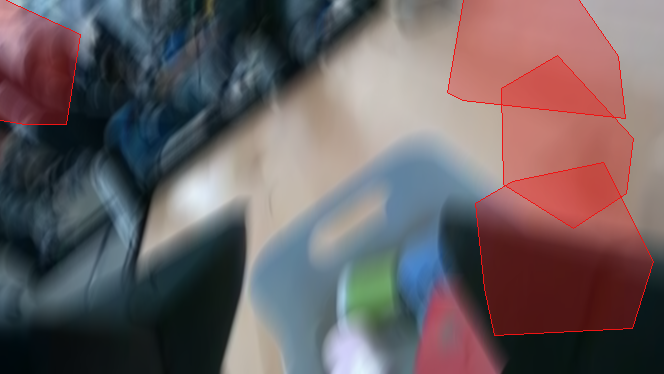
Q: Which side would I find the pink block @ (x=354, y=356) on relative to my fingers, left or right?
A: right
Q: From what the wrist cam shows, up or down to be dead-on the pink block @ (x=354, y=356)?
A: down
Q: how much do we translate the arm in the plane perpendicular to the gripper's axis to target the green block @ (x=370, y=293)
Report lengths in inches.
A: right 1.0, then down 4.1
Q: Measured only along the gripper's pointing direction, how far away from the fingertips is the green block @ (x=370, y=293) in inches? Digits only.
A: 4.1
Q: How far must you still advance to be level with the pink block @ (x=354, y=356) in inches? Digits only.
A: 2.5
